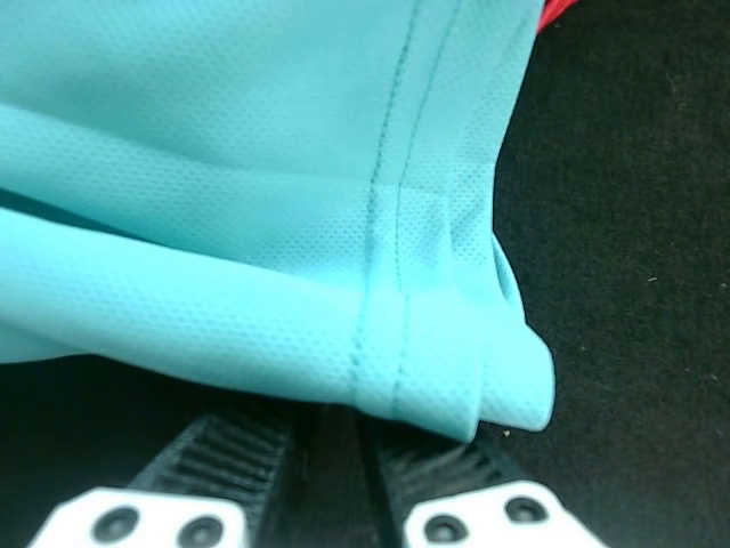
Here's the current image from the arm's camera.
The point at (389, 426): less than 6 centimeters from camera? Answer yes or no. No.
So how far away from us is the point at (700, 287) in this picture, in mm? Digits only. 142
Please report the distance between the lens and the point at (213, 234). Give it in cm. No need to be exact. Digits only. 11
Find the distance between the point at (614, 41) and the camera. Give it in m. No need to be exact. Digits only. 0.15
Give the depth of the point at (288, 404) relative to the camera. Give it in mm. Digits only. 102
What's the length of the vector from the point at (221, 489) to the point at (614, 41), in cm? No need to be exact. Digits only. 15
